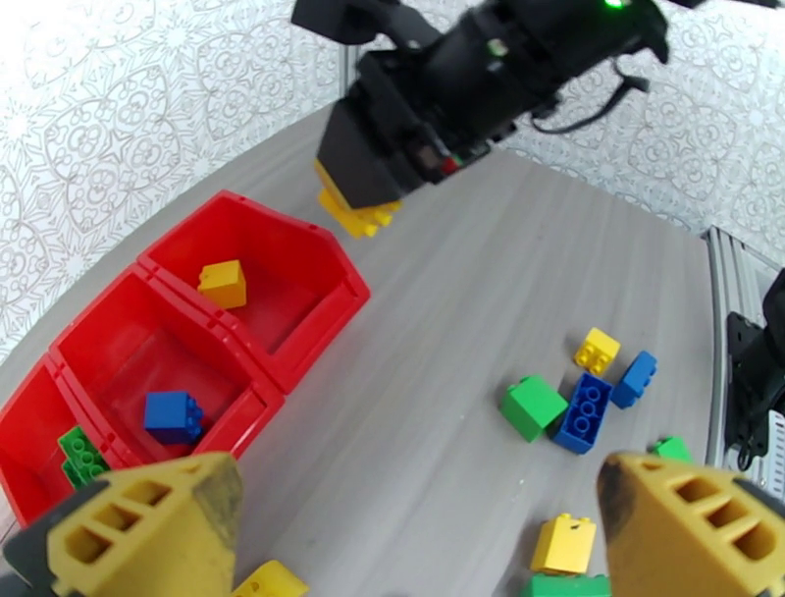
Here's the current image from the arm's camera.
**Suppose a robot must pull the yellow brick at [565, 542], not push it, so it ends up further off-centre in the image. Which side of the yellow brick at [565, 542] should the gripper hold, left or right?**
Right.

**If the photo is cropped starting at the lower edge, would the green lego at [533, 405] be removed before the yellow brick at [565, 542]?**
No.

